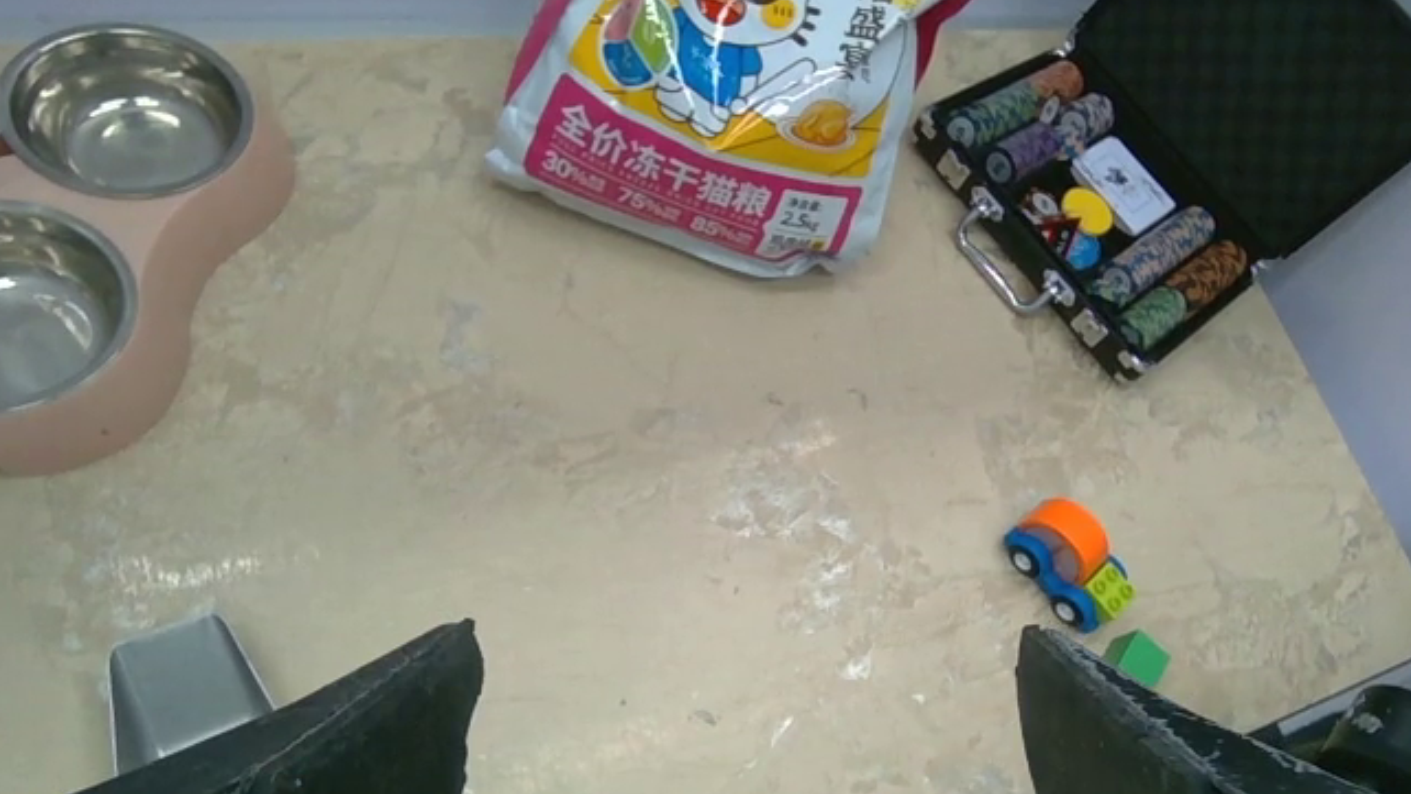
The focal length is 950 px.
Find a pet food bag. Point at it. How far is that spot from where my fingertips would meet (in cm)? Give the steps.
Where the fingertips would meet: pixel (748, 639), depth ~ 14.8 cm
Pet food bag: pixel (717, 69), depth ~ 60.6 cm
Ahead = object depth - fingertip depth = 60.6 - 14.8 = 45.8 cm
Right of the fingertips ~ -4.5 cm
Down from the fingertips ~ -29.1 cm
Straight-line distance = sqrt(ahead**2 + right**2 + down**2) = sqrt(45.8**2 + (-4.5)**2 + (-29.1)**2) = 54.4 cm
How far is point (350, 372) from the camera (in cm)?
61.1
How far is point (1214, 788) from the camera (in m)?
0.084
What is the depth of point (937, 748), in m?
0.643
